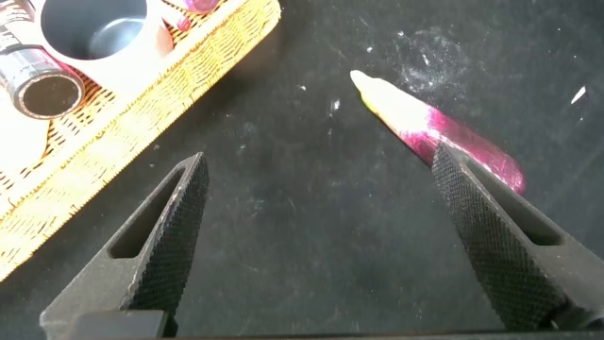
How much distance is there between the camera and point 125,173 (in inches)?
10.74

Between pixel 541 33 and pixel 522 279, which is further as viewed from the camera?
pixel 541 33

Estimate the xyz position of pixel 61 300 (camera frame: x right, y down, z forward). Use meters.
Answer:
(-0.049, 0.027, 0.062)

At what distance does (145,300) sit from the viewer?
6.9cm

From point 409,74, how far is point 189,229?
268mm

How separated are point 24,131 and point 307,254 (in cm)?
26.2

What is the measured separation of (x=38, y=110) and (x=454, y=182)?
281 millimetres

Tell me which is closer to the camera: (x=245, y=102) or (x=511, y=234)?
(x=511, y=234)

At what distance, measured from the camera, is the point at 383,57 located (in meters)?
0.297

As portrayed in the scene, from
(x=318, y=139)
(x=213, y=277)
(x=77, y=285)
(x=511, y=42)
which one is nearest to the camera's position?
(x=77, y=285)

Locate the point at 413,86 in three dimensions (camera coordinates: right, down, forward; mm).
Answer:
(113, -79, 291)

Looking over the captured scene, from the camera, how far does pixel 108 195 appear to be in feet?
0.883

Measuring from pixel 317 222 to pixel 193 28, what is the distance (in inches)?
8.60

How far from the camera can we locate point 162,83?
0.774 ft

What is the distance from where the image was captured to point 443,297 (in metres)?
0.252

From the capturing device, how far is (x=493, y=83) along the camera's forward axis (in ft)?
0.959

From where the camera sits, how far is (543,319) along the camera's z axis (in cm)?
6.8

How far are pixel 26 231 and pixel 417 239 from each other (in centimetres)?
31.6

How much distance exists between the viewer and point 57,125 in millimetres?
272

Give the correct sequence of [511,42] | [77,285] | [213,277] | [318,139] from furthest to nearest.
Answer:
[511,42] → [318,139] → [213,277] → [77,285]

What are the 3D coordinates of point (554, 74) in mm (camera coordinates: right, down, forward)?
(252, -92, 295)

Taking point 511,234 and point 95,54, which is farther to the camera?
point 95,54

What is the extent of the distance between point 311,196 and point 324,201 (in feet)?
0.038
